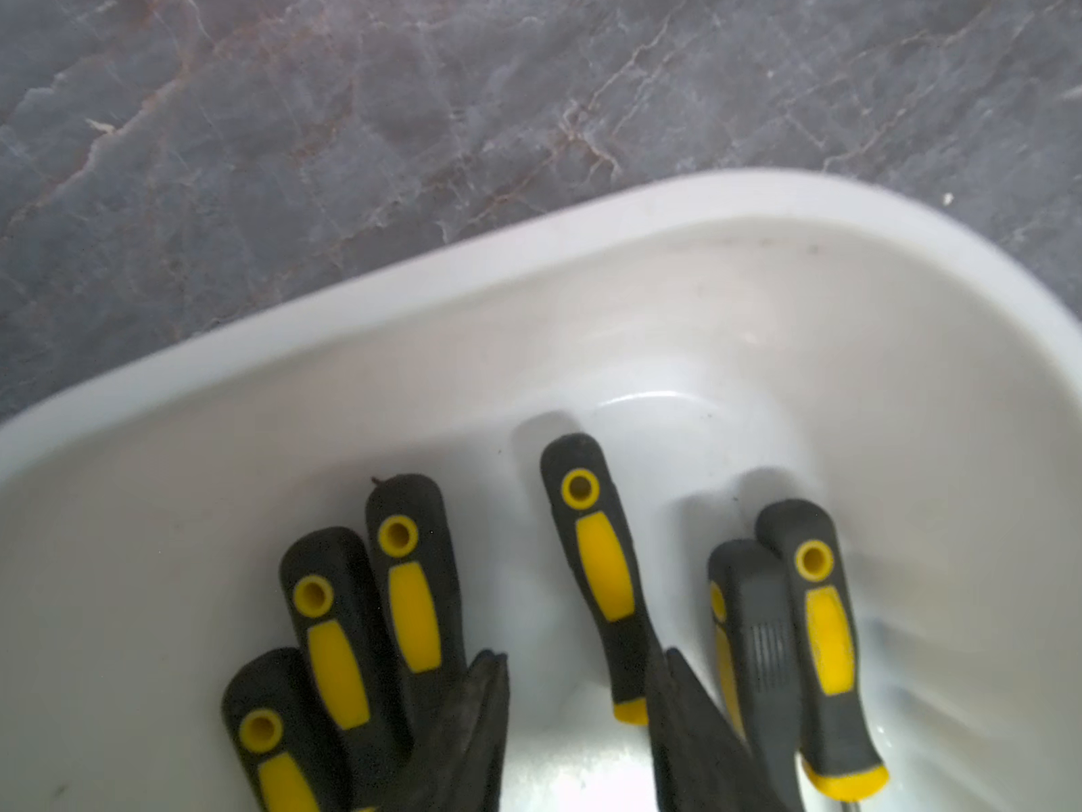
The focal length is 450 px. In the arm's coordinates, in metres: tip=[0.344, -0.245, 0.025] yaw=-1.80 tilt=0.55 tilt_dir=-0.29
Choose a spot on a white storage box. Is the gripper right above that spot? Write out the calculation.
White storage box: at (1037, 576)
Where the gripper would land: (573, 638)
Offset right in the picture ≈ 0.064 m
Offset up in the picture ≈ 0.026 m
Picture right, in the arm's axes = (cos(yaw), sin(yaw)) = (cos(-1.80), sin(-1.80)) = (-0.227, -0.974)
Picture up, in the arm's axes = (-sin(yaw), cos(yaw)) = (0.974, -0.227)
Move = offset right · picture right + offset up · picture up = 0.064 · (-0.227, -0.974) + 0.026 · (0.974, -0.227) = (0.011, -0.068) m
New position = tip + move = (0.344, -0.245) + (0.011, -0.068) = (0.355, -0.313) m
Distance to move = √(0.011² + (-0.068)²) = 0.069 m
Lined up (within 0.02 m)? 0.069 ≥ 0.02, so no
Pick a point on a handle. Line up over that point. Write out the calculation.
Handle: at (587, 511)
Where the gripper would land: (573, 638)
Offset right in the picture ≈ 0.002 m
Offset up in the picture ≈ 0.030 m
Picture right, in the arm's axes = (cos(yaw), sin(yaw)) = (cos(-1.80), sin(-1.80)) = (-0.227, -0.974)
Picture up, in the arm's axes = (-sin(yaw), cos(yaw)) = (0.974, -0.227)
Move = offset right · picture right + offset up · picture up = 0.002 · (-0.227, -0.974) + 0.030 · (0.974, -0.227) = (0.029, -0.009) m
New position = tip + move = (0.344, -0.245) + (0.029, -0.009) = (0.373, -0.254) m
Distance to move = √(0.029² + (-0.009)²) = 0.030 m
Lined up to begin with (within 0.02 m)? 0.030 ≥ 0.02, so no
